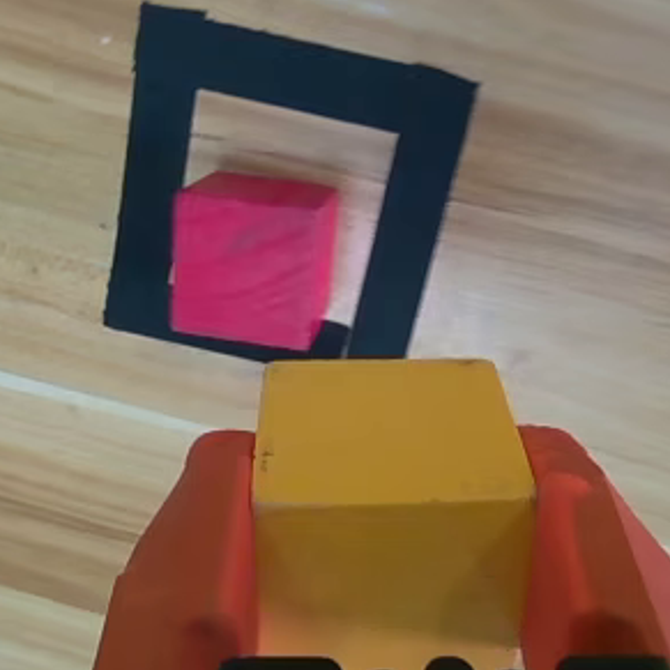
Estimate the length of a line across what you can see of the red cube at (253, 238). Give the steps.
True size ~ 4.9 cm
Edges: (242, 341), (260, 178)
Size in pixels = sqrt((260 - 242)**2 + (341 - 178)**2) = 164 px
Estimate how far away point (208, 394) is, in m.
0.311
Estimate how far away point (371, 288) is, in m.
0.289
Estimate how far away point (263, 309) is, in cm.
24.8
